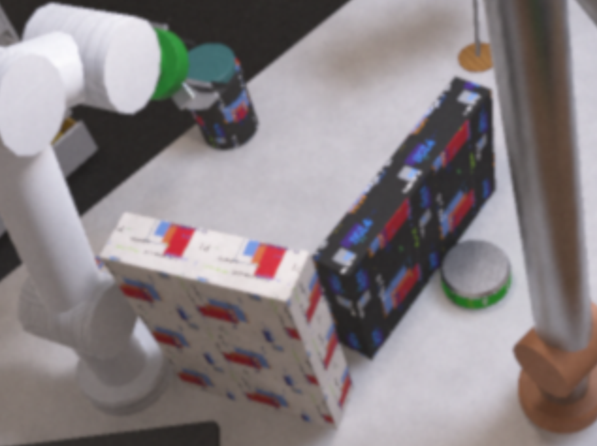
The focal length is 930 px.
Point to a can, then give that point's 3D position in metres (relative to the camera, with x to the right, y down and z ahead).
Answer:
(475, 273), at (0.213, 0.061, 1.112)

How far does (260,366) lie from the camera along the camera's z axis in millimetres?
989

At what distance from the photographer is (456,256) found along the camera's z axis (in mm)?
1131

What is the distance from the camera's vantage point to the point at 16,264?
8.428 feet

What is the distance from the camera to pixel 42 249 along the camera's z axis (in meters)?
0.93

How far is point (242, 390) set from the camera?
1.07m

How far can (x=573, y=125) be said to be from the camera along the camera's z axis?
0.70 metres

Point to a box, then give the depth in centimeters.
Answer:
[234,317], 91.0 centimeters

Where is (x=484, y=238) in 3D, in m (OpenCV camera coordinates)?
(0.238, 0.020, 1.182)

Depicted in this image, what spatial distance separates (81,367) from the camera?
3.752ft

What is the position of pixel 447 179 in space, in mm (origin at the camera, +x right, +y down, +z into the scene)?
(172, -49, 1073)

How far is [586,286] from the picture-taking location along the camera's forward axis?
847 mm

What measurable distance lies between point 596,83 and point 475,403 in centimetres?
51.5

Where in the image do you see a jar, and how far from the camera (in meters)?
(232, 108), 1.296 meters
